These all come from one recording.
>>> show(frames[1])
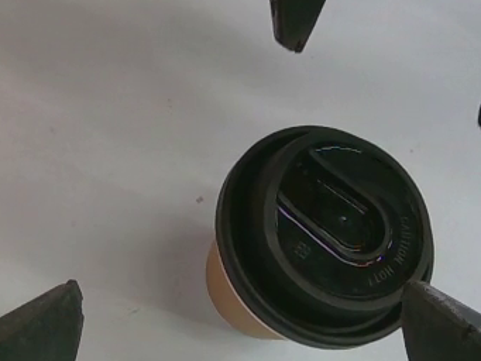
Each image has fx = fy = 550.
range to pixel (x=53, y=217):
28.1 centimeters.
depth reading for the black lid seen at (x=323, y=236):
19.8 centimeters.
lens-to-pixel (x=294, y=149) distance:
20.4 centimeters.
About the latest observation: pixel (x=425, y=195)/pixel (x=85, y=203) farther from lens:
Pixel (x=425, y=195).
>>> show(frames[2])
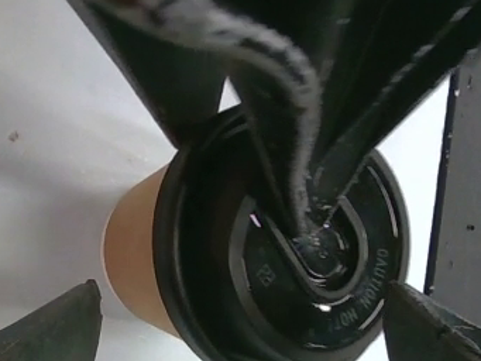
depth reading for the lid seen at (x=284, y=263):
14.9 centimeters.
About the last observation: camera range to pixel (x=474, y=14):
11.0 centimeters.
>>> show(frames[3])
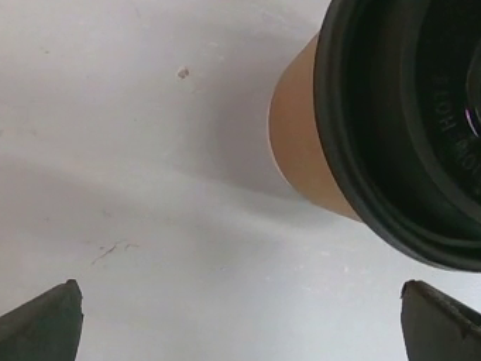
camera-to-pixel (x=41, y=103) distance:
19.7 centimeters.
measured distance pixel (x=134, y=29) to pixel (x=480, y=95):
12.8 centimeters.
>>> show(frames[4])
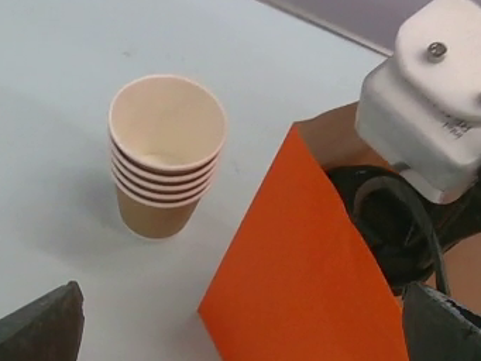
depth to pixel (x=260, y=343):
37.7 centimeters.
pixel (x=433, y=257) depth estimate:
27.5 centimeters.
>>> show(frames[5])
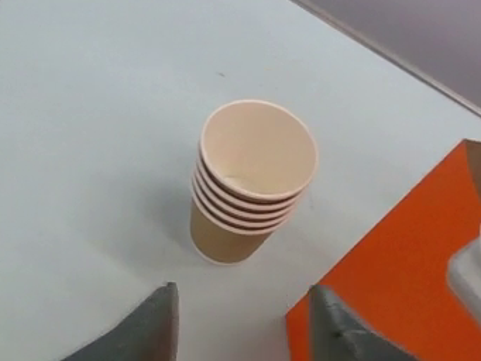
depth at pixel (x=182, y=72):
61.8 centimeters.
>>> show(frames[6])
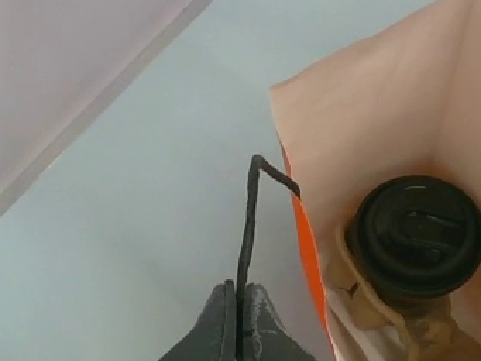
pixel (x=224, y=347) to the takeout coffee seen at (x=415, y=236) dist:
29.6 centimeters.
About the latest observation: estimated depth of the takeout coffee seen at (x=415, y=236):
36.7 centimeters.
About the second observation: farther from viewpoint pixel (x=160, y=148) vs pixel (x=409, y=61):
Pixel (x=160, y=148).
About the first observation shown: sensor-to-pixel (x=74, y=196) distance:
28.8 centimeters.
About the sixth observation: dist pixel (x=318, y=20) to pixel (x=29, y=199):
36.6 centimeters.
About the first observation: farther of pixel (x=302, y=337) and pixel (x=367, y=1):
Pixel (x=367, y=1).
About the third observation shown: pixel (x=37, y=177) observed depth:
19.6 centimeters.
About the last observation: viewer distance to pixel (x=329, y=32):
60.7 centimeters.
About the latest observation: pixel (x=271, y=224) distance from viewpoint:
51.9 centimeters.
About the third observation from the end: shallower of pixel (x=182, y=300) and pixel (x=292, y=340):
Pixel (x=292, y=340).
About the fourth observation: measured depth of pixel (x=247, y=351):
40.4 centimeters.
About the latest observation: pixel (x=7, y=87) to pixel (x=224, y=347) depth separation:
45.0 centimeters.
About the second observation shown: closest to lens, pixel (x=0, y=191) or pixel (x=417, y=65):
Pixel (x=417, y=65).
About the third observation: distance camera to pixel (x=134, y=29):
20.6 centimeters.
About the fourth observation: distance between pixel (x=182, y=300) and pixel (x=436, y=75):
37.1 centimeters.
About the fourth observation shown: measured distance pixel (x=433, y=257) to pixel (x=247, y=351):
18.3 centimeters.
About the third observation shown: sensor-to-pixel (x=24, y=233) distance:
19.4 centimeters.
